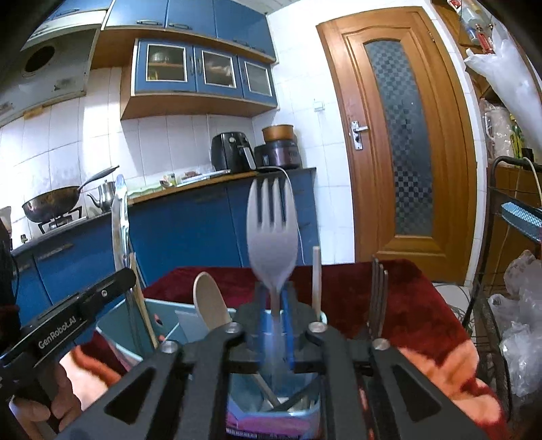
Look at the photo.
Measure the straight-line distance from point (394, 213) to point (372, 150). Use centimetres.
Estimated: 40.1 centimetres.

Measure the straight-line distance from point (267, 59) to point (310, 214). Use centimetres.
Estimated: 127.8 centimetres.

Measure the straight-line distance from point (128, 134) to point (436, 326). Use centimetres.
Estimated: 144.6 centimetres.

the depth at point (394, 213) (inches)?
Its depth is about 43.6 inches.

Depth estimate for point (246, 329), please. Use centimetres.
I'd estimate 7.9 centimetres.

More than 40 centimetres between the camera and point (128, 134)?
Yes.

